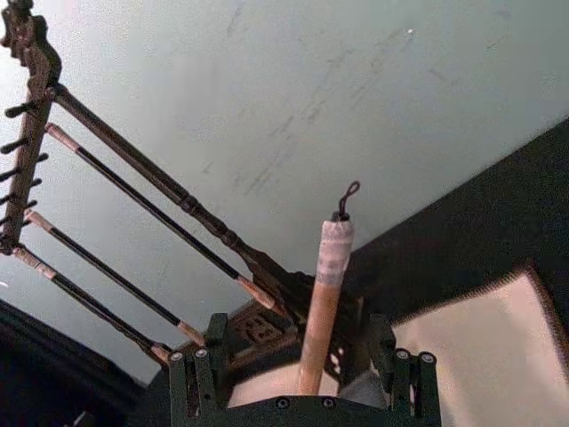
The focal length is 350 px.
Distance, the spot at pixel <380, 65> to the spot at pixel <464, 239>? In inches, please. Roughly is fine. approx 7 in
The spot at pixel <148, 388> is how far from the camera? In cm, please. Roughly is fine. Close to 89 cm.
